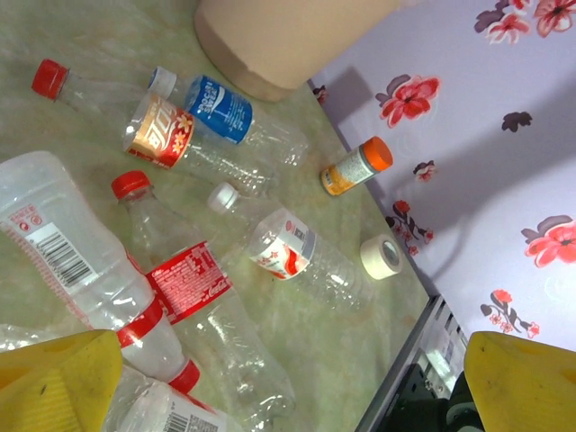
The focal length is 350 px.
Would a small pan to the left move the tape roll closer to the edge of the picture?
yes

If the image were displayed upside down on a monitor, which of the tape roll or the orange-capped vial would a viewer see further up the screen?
the tape roll

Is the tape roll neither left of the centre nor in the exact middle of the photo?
yes

